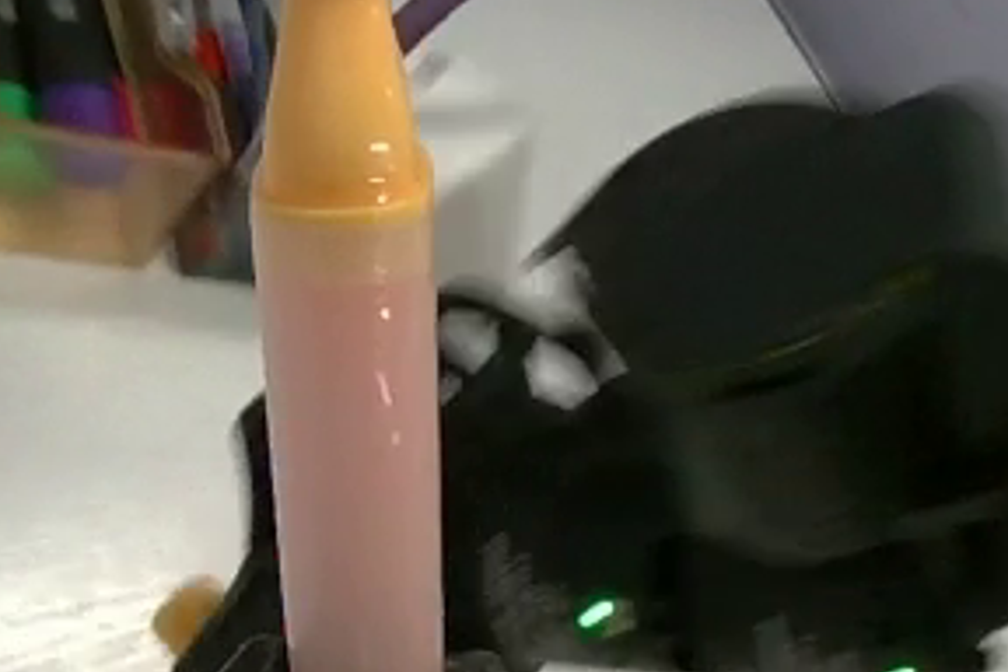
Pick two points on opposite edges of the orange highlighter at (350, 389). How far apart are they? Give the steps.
True size ≈ 1.3 cm
Endpoints: (268, 392), (436, 387)
Size in the image = √((436 − 268)² + (392 − 387)²) = 168 px
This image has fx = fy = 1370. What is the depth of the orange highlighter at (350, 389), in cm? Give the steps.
Depth = focal length × true size ÷ size in the image = 1370 × 1.3 ÷ 168 = 10.6 cm
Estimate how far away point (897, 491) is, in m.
0.216
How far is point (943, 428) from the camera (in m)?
0.208
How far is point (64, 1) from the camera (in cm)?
47.2
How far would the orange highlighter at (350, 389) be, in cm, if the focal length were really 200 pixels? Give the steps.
Depth = focal length × true size ÷ size in the image = 200 × 1.3 ÷ 168 = 1.5 cm
